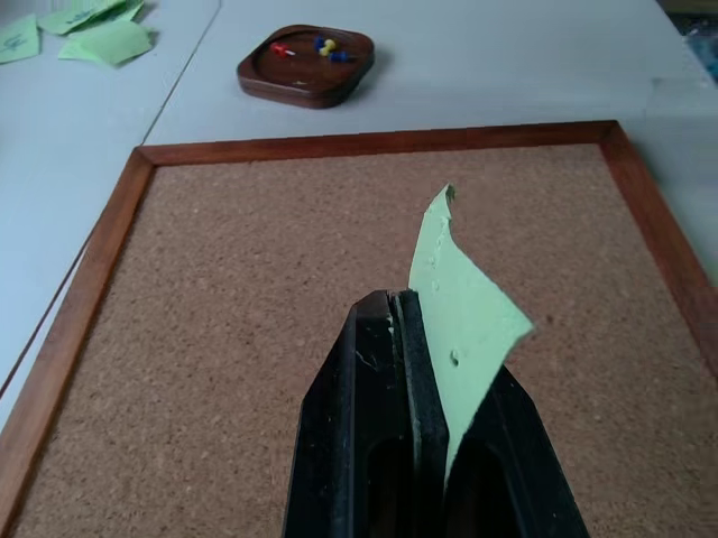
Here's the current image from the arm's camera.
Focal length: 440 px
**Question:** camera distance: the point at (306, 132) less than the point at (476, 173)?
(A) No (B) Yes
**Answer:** (A) No

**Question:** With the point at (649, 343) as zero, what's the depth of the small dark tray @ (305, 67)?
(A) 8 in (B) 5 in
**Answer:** (B) 5 in

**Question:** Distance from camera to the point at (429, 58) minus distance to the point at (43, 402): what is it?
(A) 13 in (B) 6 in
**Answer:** (B) 6 in

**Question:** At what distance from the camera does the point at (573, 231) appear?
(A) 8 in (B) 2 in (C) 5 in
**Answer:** (A) 8 in

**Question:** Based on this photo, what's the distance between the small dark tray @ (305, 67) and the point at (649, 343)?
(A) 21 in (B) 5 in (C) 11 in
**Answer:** (C) 11 in

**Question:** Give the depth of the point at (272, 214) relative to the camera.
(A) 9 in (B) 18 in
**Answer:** (A) 9 in

